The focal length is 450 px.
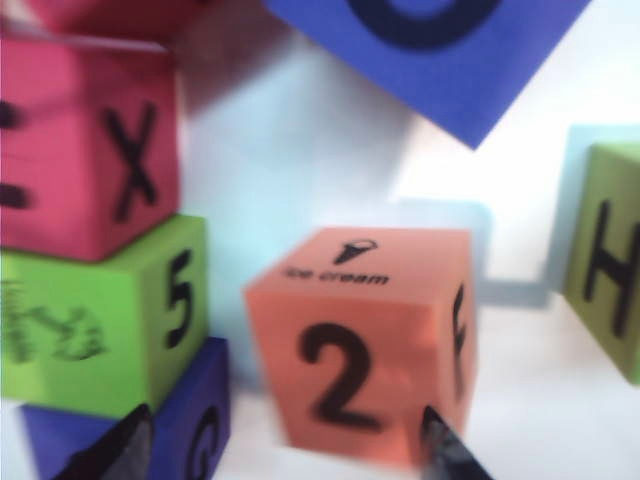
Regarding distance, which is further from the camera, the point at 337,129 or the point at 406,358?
the point at 337,129

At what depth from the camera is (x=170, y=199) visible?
0.150 meters

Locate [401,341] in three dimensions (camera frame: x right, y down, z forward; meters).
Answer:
(0.017, 0.024, 0.106)

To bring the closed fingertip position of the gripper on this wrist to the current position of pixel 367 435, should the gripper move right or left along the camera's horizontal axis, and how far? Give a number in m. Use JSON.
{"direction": "right", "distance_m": 0.019}

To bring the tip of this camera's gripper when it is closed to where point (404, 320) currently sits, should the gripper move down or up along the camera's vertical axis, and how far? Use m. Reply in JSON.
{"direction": "up", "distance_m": 0.020}

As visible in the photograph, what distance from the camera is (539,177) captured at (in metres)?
0.140

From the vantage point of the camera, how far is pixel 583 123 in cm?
13.2

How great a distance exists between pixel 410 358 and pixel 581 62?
9.4cm

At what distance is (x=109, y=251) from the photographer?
12.1cm

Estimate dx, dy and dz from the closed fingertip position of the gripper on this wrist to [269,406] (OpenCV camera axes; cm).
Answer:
(-1.5, 3.1, 9.4)

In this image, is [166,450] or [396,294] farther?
[166,450]

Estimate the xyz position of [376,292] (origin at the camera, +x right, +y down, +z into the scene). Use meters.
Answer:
(0.011, 0.012, 0.107)

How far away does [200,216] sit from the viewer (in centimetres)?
16.0

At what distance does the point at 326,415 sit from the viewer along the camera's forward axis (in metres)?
0.121

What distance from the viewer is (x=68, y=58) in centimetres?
9.6

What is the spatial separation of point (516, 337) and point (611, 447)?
6.2 centimetres

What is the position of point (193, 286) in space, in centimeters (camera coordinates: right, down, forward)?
(-4.7, 1.6, 15.7)

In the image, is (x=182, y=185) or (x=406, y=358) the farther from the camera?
(x=182, y=185)

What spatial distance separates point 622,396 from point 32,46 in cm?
20.6

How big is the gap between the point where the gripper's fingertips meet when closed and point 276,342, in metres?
0.024

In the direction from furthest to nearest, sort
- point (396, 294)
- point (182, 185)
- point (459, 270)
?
point (182, 185) > point (459, 270) > point (396, 294)

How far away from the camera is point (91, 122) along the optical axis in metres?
0.105

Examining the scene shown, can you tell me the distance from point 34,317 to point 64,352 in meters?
0.013

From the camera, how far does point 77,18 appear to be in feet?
0.305

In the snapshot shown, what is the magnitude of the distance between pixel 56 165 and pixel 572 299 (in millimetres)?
150

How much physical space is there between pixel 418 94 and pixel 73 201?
8.3 centimetres

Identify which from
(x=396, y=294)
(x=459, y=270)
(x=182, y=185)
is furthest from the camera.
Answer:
(x=182, y=185)
